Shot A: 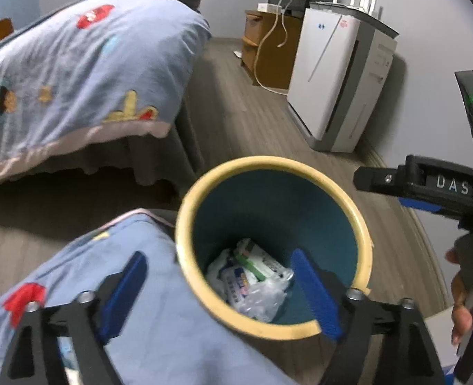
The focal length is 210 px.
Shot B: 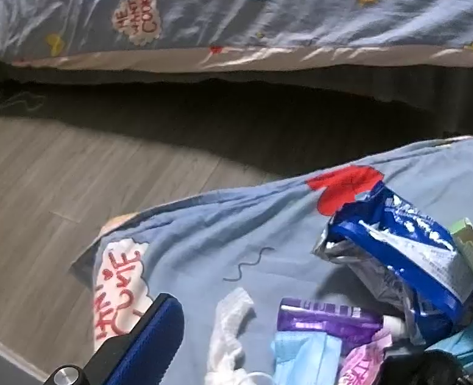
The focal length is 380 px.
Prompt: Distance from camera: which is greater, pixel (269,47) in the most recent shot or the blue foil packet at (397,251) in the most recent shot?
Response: pixel (269,47) in the most recent shot

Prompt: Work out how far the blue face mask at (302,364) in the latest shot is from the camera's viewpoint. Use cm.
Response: 25.5

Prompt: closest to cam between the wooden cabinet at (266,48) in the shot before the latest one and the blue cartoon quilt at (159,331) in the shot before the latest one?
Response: blue cartoon quilt

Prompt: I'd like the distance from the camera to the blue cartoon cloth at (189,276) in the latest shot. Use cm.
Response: 37.3

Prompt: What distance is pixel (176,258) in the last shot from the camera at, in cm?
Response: 38.3

